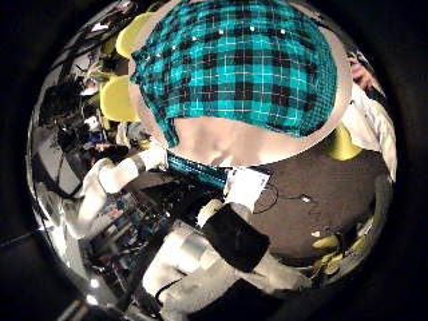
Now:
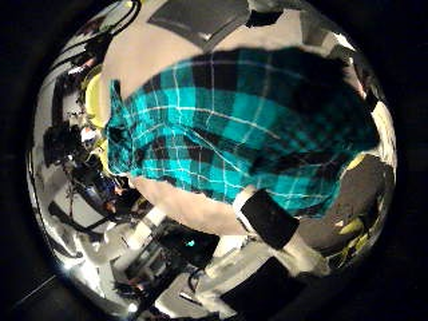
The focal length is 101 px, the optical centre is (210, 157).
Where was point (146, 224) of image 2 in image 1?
[134, 161]
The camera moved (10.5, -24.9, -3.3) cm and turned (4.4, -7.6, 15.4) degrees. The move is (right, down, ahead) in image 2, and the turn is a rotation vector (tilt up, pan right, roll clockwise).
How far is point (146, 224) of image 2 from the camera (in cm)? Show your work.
Same point in image 1: (134, 161)
Lens distortion: too large to triangulate
Depth ≈ 44.4 cm
